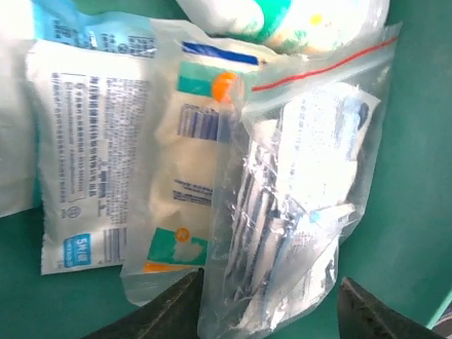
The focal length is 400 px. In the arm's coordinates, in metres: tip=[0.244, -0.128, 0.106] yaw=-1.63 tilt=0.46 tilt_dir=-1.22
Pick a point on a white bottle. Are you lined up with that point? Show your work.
White bottle: pixel (286, 15)
Going straight down, the gripper lands at: (270, 281)
Error right in the picture ≈ 0.023 m
Error up in the picture ≈ 0.080 m
Picture right, in the arm's axes = (cos(yaw), sin(yaw)) = (cos(-1.63), sin(-1.63)) = (-0.059, -0.998)
Picture up, in the arm's axes = (-sin(yaw), cos(yaw)) = (0.998, -0.059)
Move = error right * picture right + error up * picture up = 0.023 * (-0.059, -0.998) + 0.080 * (0.998, -0.059) = (0.078, -0.028) m
New position = tip + move = (0.244, -0.128) + (0.078, -0.028) = (0.322, -0.156) m
Length of the move = sqrt(0.078^2 + (-0.028)^2) = 0.083 m
Lined up (within 0.02 m)? 0.083 >= 0.02, so no
